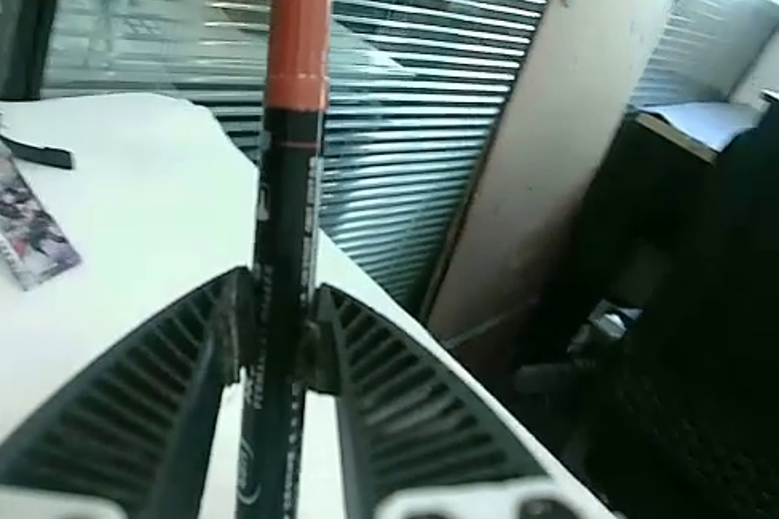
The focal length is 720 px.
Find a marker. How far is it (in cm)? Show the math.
Location: (280, 197)
Edges: (254, 248), (316, 252)
Size in pixels = √((316 − 254)² + (252 − 248)²) = 62 px
Real size ≈ 1.1 cm
Depth = focal length × real size ÷ size in pixels = 720 × 1.1 ÷ 62 = 12.8 cm
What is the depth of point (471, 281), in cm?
125.0
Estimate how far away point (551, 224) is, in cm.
133.8
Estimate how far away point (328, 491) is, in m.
0.42
